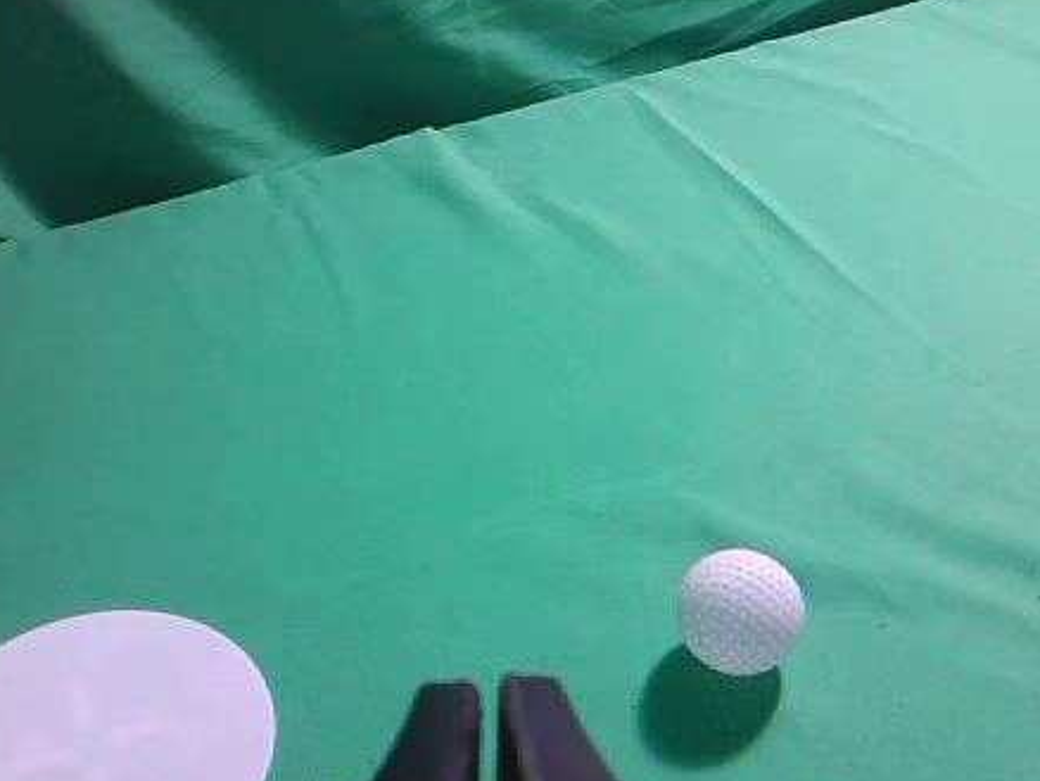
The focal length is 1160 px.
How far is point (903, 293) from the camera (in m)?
0.543
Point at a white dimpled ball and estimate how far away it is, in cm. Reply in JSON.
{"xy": [739, 606], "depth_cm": 36.2}
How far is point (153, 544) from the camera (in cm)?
47.8
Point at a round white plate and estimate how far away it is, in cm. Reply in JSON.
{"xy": [89, 760], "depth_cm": 38.7}
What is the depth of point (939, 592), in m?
0.401
